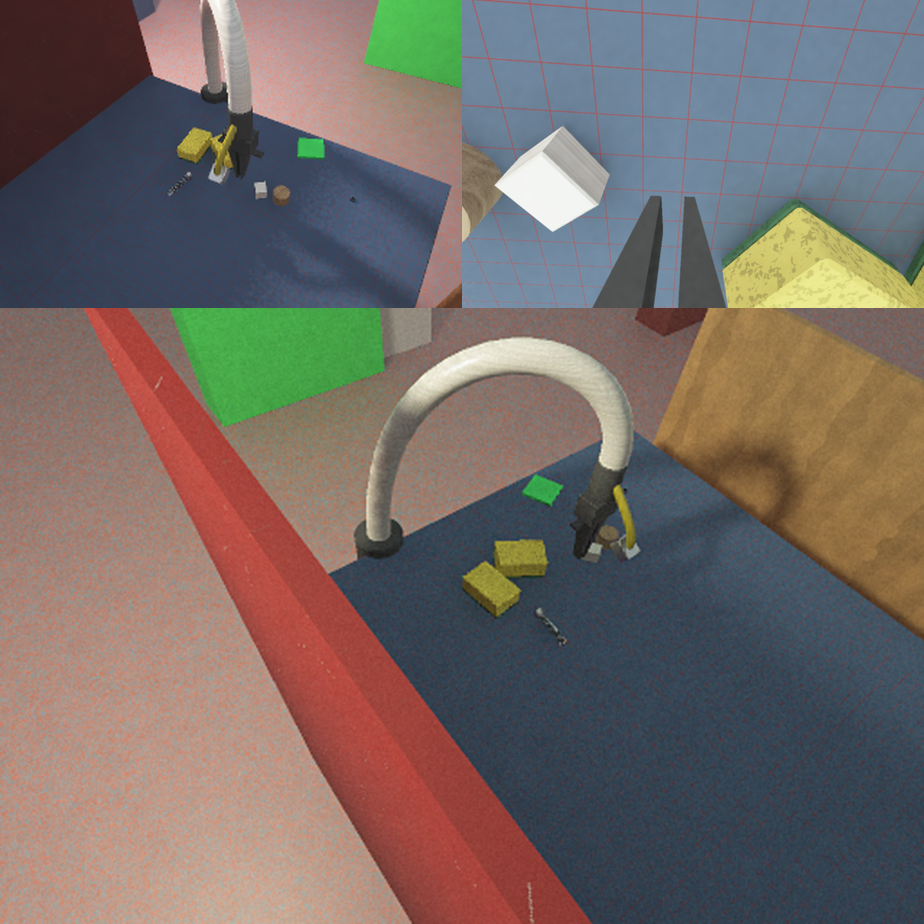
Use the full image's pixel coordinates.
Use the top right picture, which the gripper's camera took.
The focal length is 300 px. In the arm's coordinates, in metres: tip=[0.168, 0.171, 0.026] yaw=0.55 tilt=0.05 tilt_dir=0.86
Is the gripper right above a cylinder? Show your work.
Cylinder: pixel (462, 190)
Where the gripper would land: (675, 158)
Offset right in the picture ≈ -0.080 m
Offset up in the picture ≈ -0.001 m
Picture right, in the arm's axes = (cos(yaw), sin(yaw)) = (cos(0.55), sin(0.55)) = (0.853, 0.523)
Picture up, in the arm's axes = (-sin(yaw), cos(yaw)) = (-0.523, 0.853)
Move = offset right * picture right + offset up * picture up = -0.080 * (0.853, 0.523) + (-0.001) * (-0.523, 0.853) = (-0.068, -0.043) m
New position = tip + move = (0.168, 0.171) + (-0.068, -0.043) = (0.100, 0.128) m
Length of the move = sqrt((-0.068)^2 + (-0.043)^2) = 0.080 m
Lined up (within 0.02 m)? 0.080 >= 0.02, so no
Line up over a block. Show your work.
Block: pixel (555, 180)
Where the gripper would land: (675, 158)
Offset right in the picture ≈ -0.043 m
Offset up in the picture ≈ 0.004 m
Picture right, in the arm's axes = (cos(yaw), sin(yaw)) = (cos(0.55), sin(0.55)) = (0.853, 0.523)
Picture up, in the arm's axes = (-sin(yaw), cos(yaw)) = (-0.523, 0.853)
Move = offset right * picture right + offset up * picture up = -0.043 * (0.853, 0.523) + 0.004 * (-0.523, 0.853) = (-0.039, -0.019) m
New position = tip + move = (0.168, 0.171) + (-0.039, -0.019) = (0.129, 0.152) m
Length of the move = sqrt((-0.039)^2 + (-0.019)^2) = 0.043 m
Lined up to begin with (within 0.02 m)? 0.043 >= 0.02, so no
